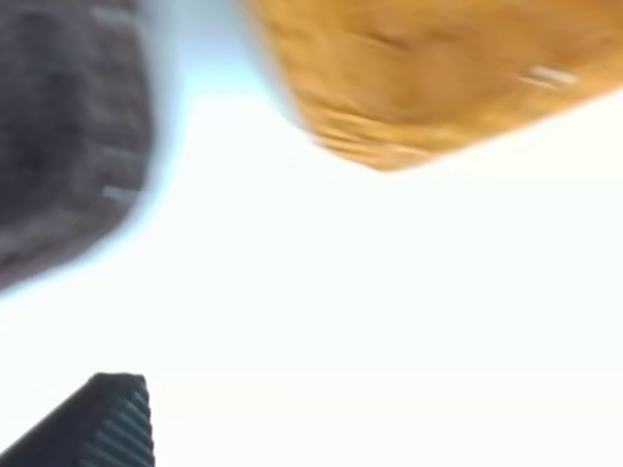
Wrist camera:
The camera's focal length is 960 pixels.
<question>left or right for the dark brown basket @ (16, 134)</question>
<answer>left</answer>
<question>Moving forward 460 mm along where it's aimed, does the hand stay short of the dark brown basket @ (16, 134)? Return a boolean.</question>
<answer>false</answer>
